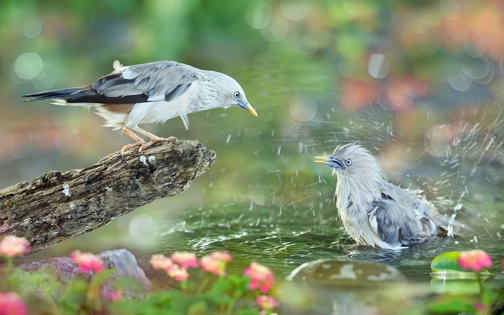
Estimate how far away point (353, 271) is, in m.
6.391
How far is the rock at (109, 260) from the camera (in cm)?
639.2
